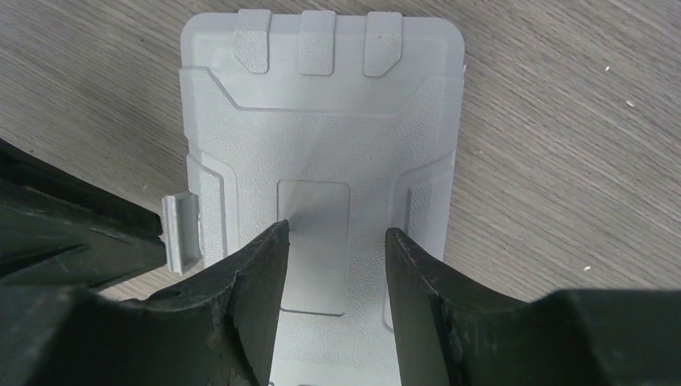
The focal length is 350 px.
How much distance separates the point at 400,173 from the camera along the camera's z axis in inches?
5.68

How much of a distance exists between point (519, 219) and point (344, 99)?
12.3cm

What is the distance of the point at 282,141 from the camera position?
14.4 centimetres

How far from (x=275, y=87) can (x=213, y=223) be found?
0.067 meters

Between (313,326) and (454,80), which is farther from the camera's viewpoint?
(313,326)

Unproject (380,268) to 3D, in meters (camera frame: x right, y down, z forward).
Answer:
(0.017, 0.033, 0.156)

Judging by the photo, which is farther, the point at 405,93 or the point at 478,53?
the point at 478,53

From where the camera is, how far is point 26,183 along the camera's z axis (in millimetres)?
137

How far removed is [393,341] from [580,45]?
6.67 inches

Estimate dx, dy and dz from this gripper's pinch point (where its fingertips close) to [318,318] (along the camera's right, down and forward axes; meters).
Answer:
(-0.008, 0.042, 0.015)

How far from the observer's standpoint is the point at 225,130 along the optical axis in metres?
0.145

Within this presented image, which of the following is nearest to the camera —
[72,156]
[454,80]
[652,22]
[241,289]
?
[241,289]

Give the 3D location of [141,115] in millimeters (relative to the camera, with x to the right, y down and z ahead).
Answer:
(-114, -45, 195)

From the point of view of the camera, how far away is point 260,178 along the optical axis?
0.489 feet

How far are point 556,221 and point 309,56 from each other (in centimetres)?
15.8

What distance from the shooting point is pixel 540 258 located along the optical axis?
19.7 centimetres

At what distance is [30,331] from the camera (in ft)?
0.103

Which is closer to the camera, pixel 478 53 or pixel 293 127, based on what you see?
pixel 293 127

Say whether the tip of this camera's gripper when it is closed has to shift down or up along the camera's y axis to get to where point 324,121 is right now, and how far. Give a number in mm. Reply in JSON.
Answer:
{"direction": "up", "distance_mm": 46}

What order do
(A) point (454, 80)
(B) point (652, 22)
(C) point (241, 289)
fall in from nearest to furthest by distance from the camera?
1. (C) point (241, 289)
2. (A) point (454, 80)
3. (B) point (652, 22)

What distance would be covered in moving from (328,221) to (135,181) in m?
0.131

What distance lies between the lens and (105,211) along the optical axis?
160 millimetres

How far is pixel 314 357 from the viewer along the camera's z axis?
0.169m

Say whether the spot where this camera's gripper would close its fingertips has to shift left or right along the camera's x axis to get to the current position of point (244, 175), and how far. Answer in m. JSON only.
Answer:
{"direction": "left", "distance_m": 0.039}

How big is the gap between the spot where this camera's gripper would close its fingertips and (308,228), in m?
0.013

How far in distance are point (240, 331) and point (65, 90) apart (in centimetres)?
19.9

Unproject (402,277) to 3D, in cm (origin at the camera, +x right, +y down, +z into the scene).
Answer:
(1.8, 2.5, 10.6)
